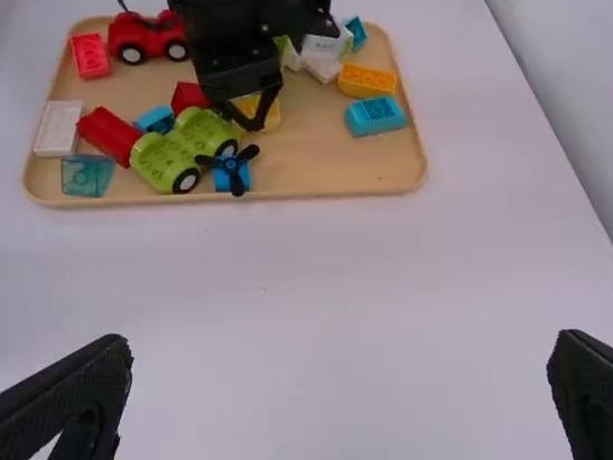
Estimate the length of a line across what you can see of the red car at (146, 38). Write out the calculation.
Physical size ≈ 4.8 cm
Endpoints: (145, 17), (148, 60)
Apparent size = √((148 − 145)² + (60 − 17)²) = 43 px
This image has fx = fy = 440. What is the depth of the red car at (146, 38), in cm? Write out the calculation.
Distance from the camera = focal length × physical size ÷ apparent size = 440 × 4.8 ÷ 43 = 49.1 cm
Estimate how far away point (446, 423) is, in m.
0.330
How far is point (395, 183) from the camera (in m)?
0.448
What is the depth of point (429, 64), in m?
0.567
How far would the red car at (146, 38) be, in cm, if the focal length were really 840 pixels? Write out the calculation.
Distance from the camera = focal length × physical size ÷ apparent size = 840 × 4.8 ÷ 43 = 93.8 cm
